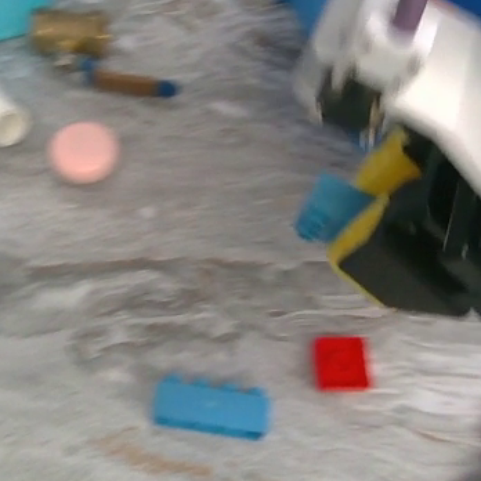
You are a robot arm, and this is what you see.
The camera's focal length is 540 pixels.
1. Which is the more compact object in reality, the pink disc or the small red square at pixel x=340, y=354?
the small red square
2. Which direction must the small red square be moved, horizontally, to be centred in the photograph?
left
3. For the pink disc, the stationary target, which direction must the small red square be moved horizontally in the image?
left
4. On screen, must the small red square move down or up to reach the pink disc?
up
